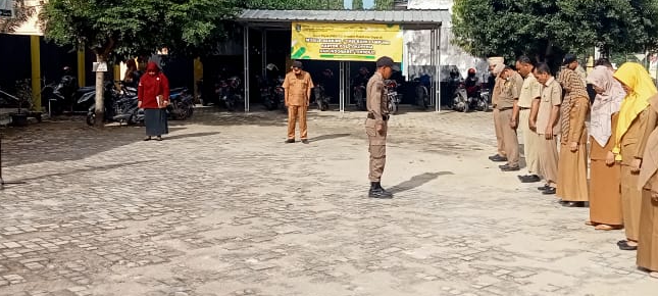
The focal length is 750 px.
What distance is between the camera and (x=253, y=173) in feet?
34.1

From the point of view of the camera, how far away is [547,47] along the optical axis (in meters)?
19.6

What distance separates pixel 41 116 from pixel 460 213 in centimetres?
1263

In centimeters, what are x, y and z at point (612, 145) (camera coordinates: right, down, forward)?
(256, -2, 676)

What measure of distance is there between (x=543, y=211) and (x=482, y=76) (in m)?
17.5

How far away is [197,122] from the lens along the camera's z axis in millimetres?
17640

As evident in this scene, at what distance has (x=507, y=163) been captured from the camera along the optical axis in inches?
432

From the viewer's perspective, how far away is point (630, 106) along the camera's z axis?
6.23 metres

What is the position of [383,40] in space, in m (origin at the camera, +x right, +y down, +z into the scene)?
(1.41, -2.81, 19.48)

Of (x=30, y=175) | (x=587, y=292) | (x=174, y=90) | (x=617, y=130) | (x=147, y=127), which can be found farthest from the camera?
(x=174, y=90)

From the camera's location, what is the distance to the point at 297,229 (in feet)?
23.2

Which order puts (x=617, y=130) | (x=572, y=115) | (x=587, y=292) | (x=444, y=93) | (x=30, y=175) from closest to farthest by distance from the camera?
(x=587, y=292)
(x=617, y=130)
(x=572, y=115)
(x=30, y=175)
(x=444, y=93)

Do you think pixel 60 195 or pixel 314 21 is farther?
pixel 314 21

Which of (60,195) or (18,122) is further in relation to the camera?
(18,122)

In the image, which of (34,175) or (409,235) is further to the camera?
(34,175)

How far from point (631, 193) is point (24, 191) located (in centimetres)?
656

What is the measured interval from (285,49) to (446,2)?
1219 centimetres

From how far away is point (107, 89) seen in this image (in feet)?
57.8

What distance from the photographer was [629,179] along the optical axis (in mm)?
6114

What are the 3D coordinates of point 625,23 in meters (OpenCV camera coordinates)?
(7.34, -3.06, 18.36)

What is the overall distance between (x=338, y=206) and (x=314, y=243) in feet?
5.42

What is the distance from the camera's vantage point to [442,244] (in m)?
6.49

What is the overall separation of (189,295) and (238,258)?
960 millimetres
